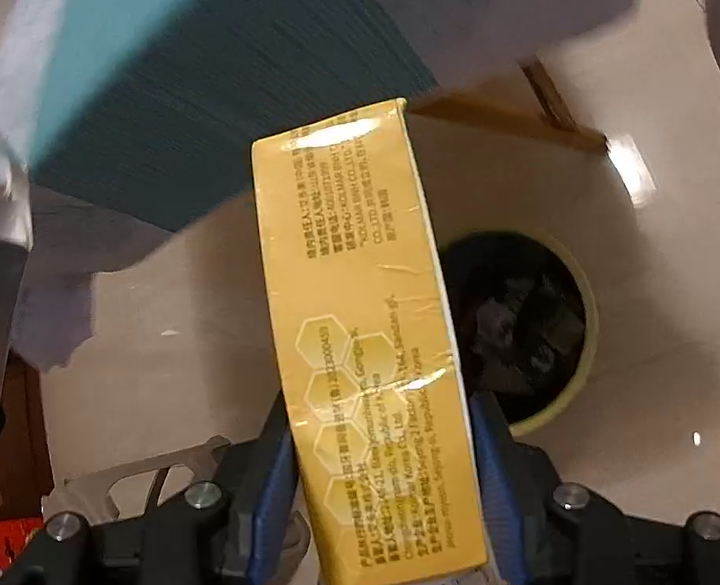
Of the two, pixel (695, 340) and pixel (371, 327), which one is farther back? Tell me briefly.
The more distant is pixel (695, 340).
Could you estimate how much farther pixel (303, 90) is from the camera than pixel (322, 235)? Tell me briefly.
Roughly 12.1 centimeters.
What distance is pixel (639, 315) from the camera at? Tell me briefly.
60.2 centimeters from the camera.
